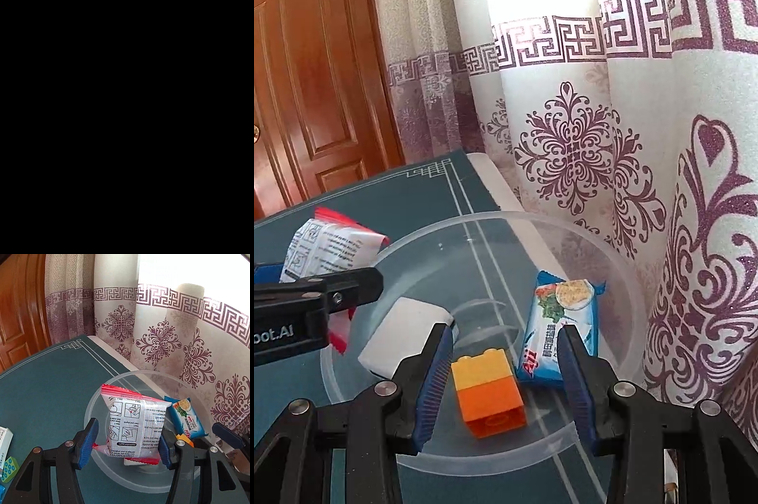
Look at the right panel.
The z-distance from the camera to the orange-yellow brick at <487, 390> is 14.4 centimeters.
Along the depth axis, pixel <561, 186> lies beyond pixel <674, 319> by 20.2 centimeters.
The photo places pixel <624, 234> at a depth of 21.6 centimeters.
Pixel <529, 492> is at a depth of 12.1 centimeters.
